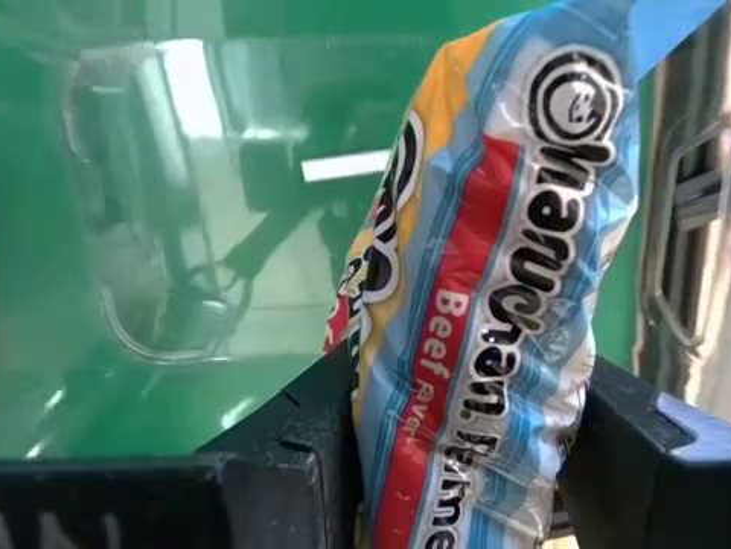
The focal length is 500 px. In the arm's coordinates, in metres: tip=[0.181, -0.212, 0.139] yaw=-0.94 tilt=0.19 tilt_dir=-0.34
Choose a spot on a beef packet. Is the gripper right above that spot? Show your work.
Beef packet: pixel (460, 382)
Going straight down, the gripper lands at: (468, 358)
Error right in the image ≈ -0.010 m
Error up in the image ≈ 0.013 m (as if seen from straight overhead; perspective puts the point's pixel below the landing spot)
Image right, in the arm's axes = (cos(yaw), sin(yaw)) = (cos(-0.94), sin(-0.94)) = (0.590, -0.808)
Image up, in the arm's axes = (-sin(yaw), cos(yaw)) = (0.808, 0.590)
Move = error right × image right + error up × image up = -0.010 × (0.590, -0.808) + 0.013 × (0.808, 0.590) = (0.005, 0.016) m
Goal = tip + move = (0.181, -0.212) + (0.005, 0.016) = (0.186, -0.196) m
Length of the move = √(0.005² + 0.016²) = 0.017 m
Lined up (within 0.02 m)? 0.017 < 0.02, so yes
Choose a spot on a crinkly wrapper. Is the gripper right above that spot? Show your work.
Crinkly wrapper: pixel (439, 473)
Going straight down, the gripper lands at: (468, 358)
Error right in the image ≈ -0.013 m
Error up in the image ≈ -0.001 m
Image right, in the arm's axes = (cos(yaw), sin(yaw)) = (cos(-0.94), sin(-0.94)) = (0.590, -0.808)
Image up, in the arm's axes = (-sin(yaw), cos(yaw)) = (0.808, 0.590)
Move = error right × image right + error up × image up = -0.013 × (0.590, -0.808) + (-0.001) × (0.808, 0.590) = (-0.008, 0.010) m
Goal = tip + move = (0.181, -0.212) + (-0.008, 0.010) = (0.173, -0.202) m
Length of the move = √((-0.008)² + 0.010²) = 0.013 m
Lined up (within 0.02 m)? 0.013 < 0.02, so yes
